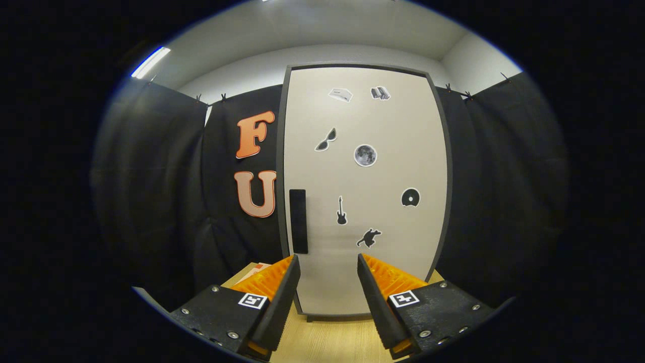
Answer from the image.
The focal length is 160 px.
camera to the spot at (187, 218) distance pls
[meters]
The spot at (187, 218) has a depth from the camera of 0.730 meters.
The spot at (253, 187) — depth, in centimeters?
The spot at (253, 187) has a depth from the camera of 86.7 centimeters.
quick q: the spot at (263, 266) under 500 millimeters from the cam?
nope
